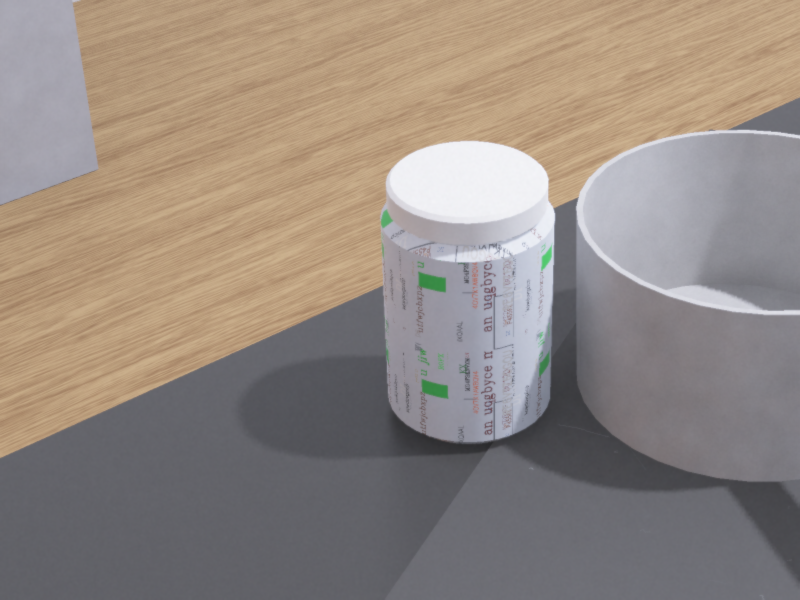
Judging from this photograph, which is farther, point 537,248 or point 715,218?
point 715,218

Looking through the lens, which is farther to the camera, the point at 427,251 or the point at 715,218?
the point at 715,218

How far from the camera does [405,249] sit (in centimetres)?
71.6

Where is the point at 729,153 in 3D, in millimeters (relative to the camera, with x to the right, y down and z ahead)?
(171, -76, 830)

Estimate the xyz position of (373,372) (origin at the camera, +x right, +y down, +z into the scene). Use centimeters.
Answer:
(-1.4, 3.7, 82.3)

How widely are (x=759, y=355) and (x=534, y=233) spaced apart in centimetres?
11.2

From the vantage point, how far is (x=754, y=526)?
2.345 ft

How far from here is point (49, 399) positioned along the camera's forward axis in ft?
6.975

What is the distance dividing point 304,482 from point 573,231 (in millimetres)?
264

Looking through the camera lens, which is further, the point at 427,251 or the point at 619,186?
the point at 619,186

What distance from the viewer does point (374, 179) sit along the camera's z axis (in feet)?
8.510

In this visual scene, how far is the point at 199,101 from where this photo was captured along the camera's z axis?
9.351ft

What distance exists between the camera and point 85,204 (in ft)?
8.387

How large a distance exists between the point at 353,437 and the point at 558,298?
160 mm

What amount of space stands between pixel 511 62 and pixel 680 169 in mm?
2144

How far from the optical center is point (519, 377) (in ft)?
2.458

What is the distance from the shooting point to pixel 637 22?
3.072 m

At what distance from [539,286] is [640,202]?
0.124 m

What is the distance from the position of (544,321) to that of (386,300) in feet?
0.245

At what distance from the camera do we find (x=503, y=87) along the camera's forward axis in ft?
9.375

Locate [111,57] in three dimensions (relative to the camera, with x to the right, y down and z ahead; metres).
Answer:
(-0.544, -0.457, 3.017)
